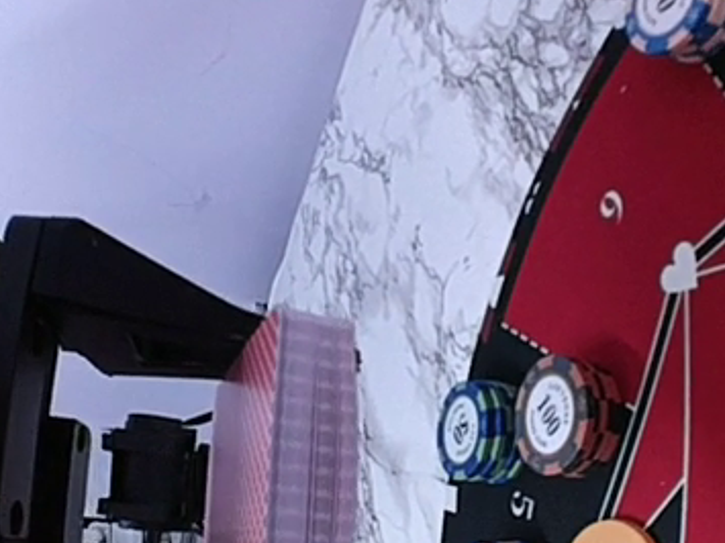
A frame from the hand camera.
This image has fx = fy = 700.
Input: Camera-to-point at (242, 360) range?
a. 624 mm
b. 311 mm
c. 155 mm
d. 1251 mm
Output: c. 155 mm
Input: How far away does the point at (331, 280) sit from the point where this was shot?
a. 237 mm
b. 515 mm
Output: b. 515 mm
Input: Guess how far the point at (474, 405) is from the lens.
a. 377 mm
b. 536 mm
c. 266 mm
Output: c. 266 mm
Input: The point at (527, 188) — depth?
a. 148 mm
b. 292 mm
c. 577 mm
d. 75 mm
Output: b. 292 mm
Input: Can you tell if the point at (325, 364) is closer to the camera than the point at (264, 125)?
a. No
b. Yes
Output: b. Yes
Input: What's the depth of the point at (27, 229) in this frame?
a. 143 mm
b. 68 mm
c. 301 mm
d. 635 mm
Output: a. 143 mm
